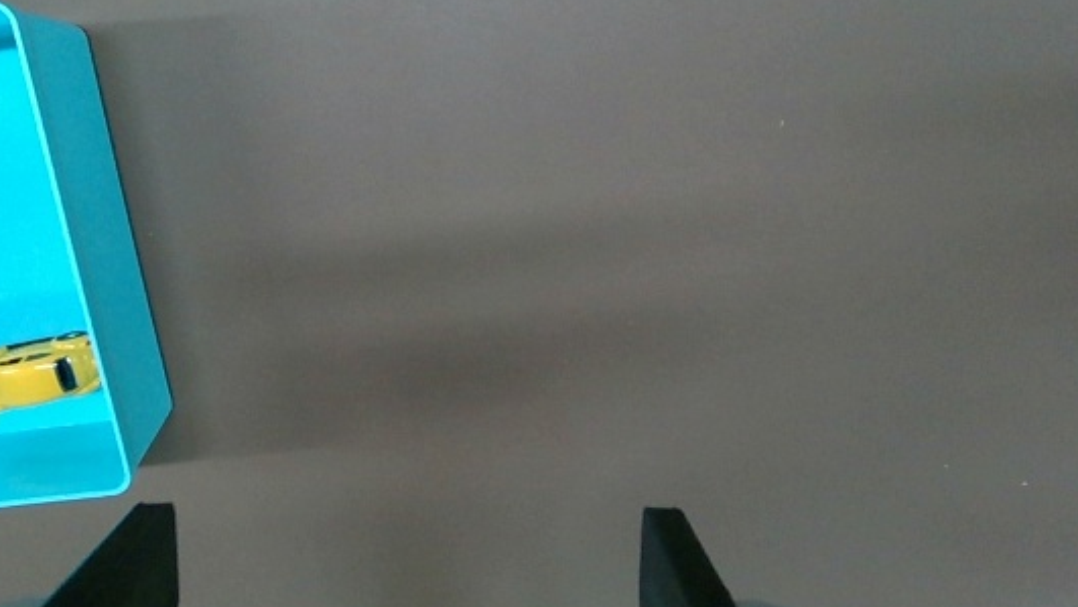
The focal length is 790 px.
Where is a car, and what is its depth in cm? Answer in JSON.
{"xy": [29, 376], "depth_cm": 57.5}
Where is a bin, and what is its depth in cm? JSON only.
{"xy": [112, 275], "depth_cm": 54.0}
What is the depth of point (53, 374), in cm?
57.4
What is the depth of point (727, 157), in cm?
56.7
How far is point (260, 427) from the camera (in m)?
0.622
